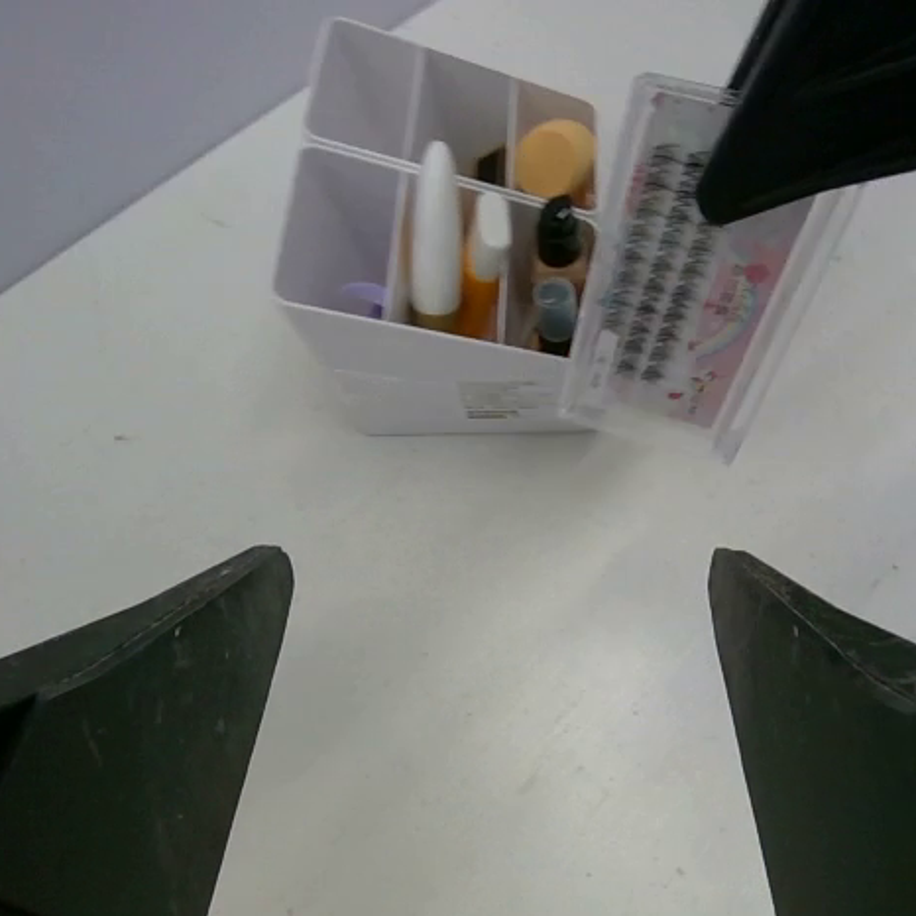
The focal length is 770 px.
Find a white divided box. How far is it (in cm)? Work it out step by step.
Location: (388, 97)
Opposite edges: (423, 434), (441, 53)
Apparent size = √((441 - 423)² + (434 - 53)²) = 381 px
True size ≈ 21.7 cm
Depth = focal length · true size / apparent size = 770 · 21.7 / 381 = 43.9 cm
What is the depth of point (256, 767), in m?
0.39
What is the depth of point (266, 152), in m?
0.57
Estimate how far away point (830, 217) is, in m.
0.20
